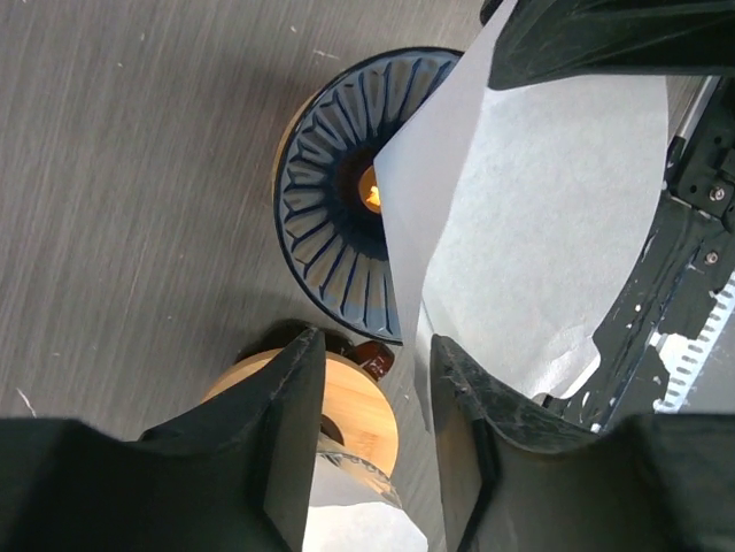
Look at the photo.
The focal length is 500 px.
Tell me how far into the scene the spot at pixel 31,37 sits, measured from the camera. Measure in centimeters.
roughly 29.6 centimeters

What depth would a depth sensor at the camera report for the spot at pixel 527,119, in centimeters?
roughly 13.7 centimeters

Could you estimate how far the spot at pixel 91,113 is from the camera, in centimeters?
roughly 31.1 centimeters

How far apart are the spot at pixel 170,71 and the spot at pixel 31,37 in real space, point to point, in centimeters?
roughly 7.8 centimeters

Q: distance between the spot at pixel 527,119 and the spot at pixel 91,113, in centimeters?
roughly 28.2 centimeters

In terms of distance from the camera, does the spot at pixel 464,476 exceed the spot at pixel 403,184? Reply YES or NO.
NO

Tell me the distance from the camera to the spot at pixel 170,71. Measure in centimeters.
roughly 31.2 centimeters

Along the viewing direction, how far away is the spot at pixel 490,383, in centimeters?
roughly 9.9 centimeters

